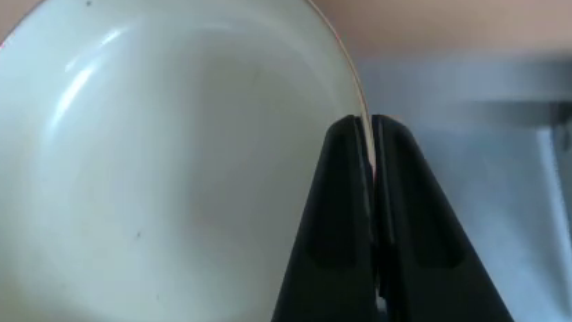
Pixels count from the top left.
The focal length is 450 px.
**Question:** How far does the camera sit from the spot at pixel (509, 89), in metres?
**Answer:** ~0.435 metres.

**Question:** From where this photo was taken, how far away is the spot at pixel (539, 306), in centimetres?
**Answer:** ~77.1 centimetres.

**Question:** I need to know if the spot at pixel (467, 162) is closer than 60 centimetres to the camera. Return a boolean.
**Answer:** False

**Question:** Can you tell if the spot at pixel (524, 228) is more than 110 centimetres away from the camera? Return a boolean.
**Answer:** False

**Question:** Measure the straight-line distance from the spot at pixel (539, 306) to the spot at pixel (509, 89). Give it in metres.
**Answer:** ~0.520 metres.

